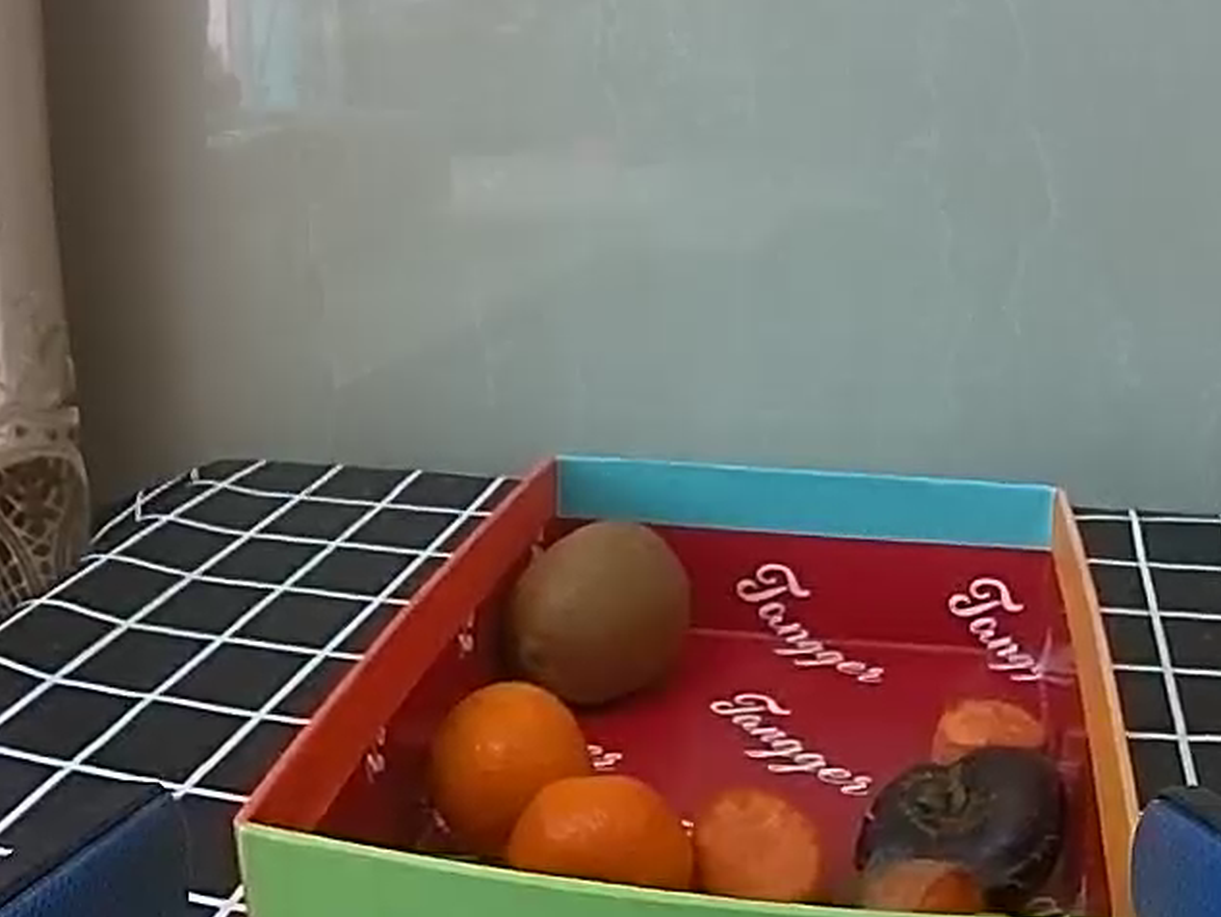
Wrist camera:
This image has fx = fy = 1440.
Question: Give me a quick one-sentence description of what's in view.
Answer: An open colorful box with a red interior sits on a black and white grid tablecloth, holding a brown fuzzy fruit, two oranges, some orange cut pieces and a dark purplish round item.

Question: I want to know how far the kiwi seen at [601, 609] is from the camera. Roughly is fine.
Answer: about 0.41m

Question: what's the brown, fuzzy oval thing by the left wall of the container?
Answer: a kiwi

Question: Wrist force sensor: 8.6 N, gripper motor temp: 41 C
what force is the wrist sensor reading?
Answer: The wrist force sensor reads 8.6 N.

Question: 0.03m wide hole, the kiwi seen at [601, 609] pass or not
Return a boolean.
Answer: false

